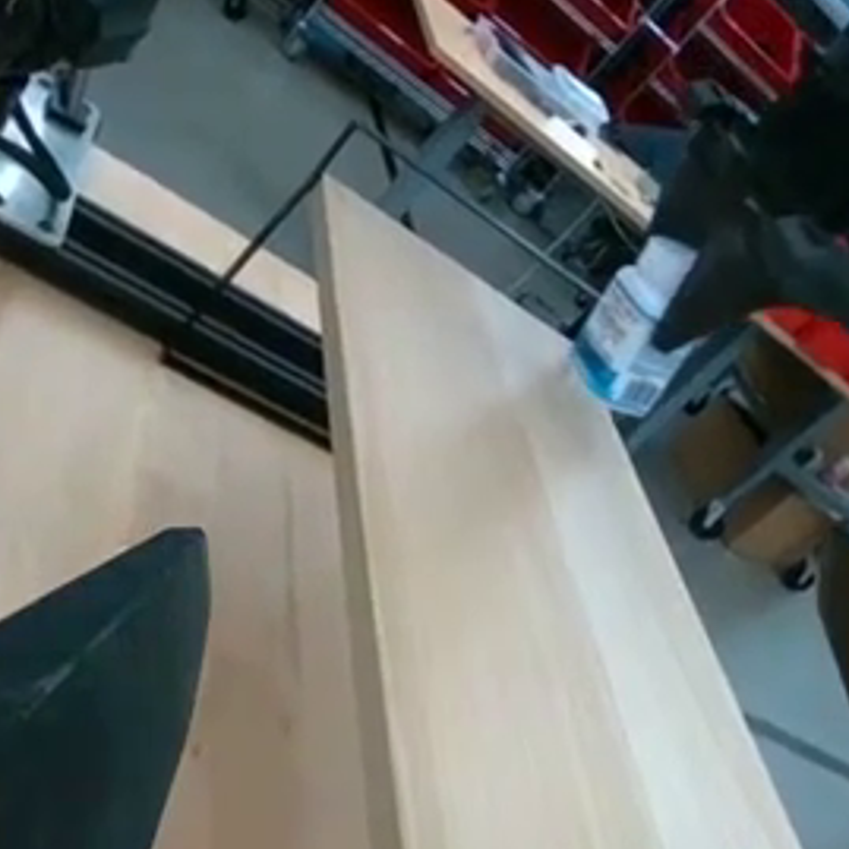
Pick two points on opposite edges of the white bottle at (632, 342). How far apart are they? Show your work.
Actual span ≈ 8.7 cm
Opposite edges: (599, 396), (692, 250)
Span in the image = sqrt((692 - 599)^2 + (396 - 250)^2) = 173 px
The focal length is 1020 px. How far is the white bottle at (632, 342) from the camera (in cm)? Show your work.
Depth = focal length * actual span / span in the image = 1020 * 8.7 / 173 = 51.3 cm
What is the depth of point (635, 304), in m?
0.51
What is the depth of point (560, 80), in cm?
274.0
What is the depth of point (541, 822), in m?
0.28
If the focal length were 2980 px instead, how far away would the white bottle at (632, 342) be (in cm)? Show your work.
Depth = focal length * actual span / span in the image = 2980 * 8.7 / 173 = 149.9 cm
